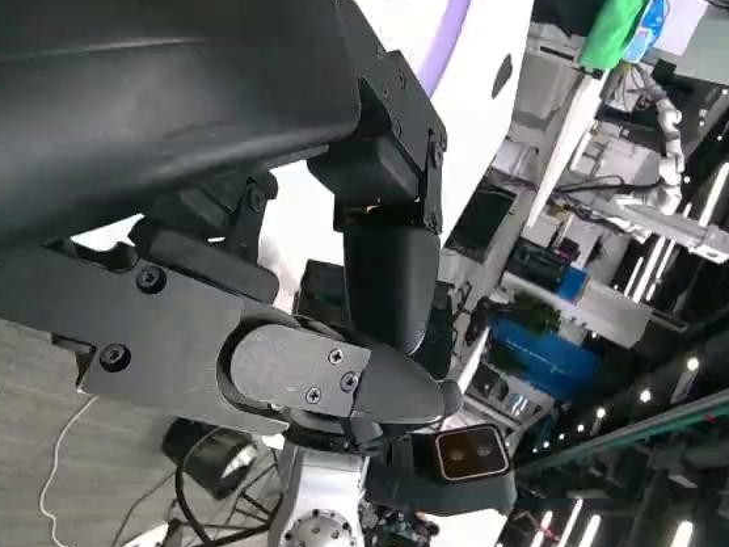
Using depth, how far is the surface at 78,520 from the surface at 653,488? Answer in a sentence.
The vector from the surface at 78,520 to the surface at 653,488 has a length of 342.9 centimeters.

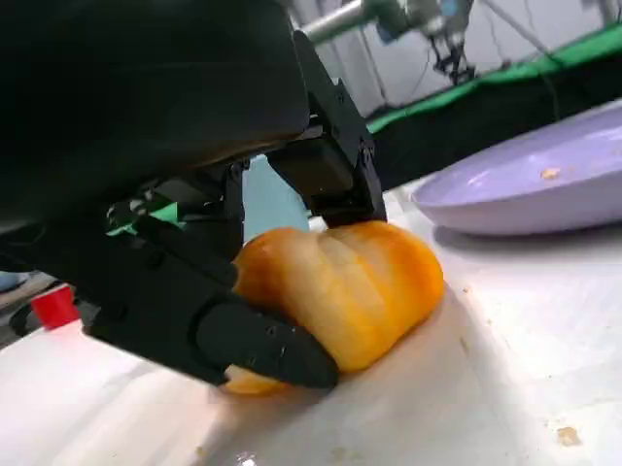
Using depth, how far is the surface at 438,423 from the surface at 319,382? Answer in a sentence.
The vector from the surface at 438,423 to the surface at 319,382 has a length of 3.8 centimeters.

